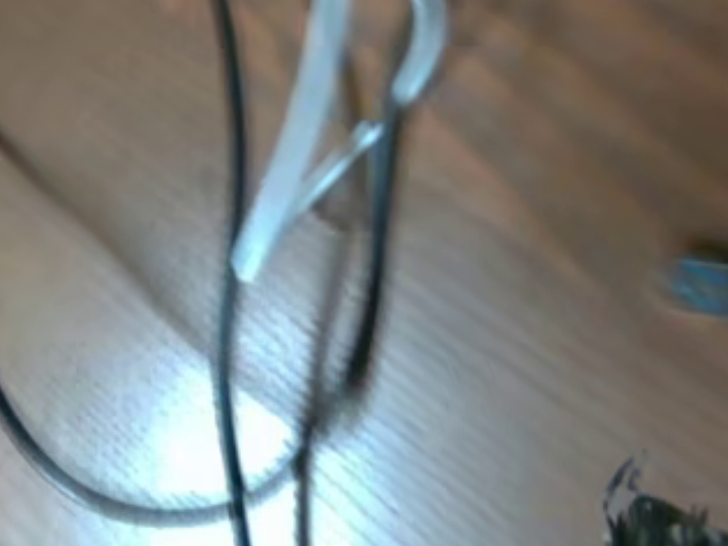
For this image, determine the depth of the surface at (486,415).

205 millimeters, roughly.

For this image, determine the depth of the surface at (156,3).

226 millimeters, roughly.

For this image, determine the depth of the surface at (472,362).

206 millimeters, roughly.

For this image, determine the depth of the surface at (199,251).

226 millimeters, roughly.

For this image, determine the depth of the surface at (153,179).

229 millimeters, roughly.

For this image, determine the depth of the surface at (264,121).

218 millimeters, roughly.

